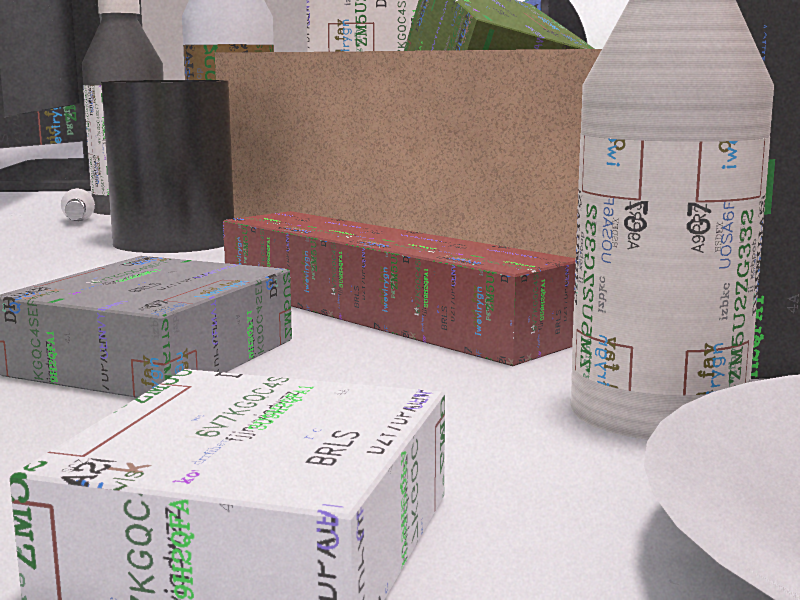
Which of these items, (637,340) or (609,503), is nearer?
(609,503)

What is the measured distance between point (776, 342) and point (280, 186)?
398 mm

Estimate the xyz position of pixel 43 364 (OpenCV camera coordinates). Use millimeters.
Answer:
(-130, 23, 366)

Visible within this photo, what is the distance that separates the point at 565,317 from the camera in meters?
0.404

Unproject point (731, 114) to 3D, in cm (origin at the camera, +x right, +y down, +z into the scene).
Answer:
(9.5, -5.3, 28.9)

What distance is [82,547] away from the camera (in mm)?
211

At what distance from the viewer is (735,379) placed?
0.312 meters

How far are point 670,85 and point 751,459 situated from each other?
10.7 centimetres

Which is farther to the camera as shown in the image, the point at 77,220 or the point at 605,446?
the point at 77,220

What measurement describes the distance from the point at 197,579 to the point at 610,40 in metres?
0.201

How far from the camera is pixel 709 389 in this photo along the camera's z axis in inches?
12.11

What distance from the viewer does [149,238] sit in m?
0.615

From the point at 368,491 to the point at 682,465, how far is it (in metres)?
0.083

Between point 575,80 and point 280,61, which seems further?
point 280,61

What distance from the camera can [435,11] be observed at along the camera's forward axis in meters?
0.727

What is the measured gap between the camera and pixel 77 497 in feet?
0.683

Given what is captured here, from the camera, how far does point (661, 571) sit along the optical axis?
0.232m
